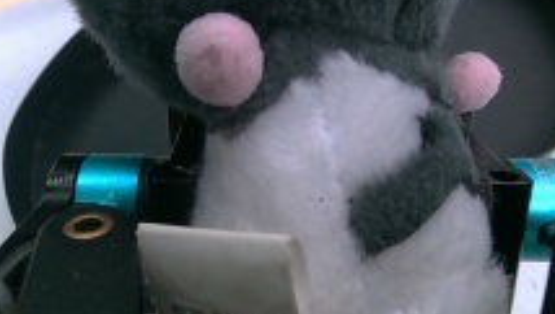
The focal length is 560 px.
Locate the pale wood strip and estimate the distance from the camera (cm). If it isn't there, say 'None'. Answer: None
Give the pixel coordinates of the white label. If it isn't there, say 'None'. Answer: column 234, row 294
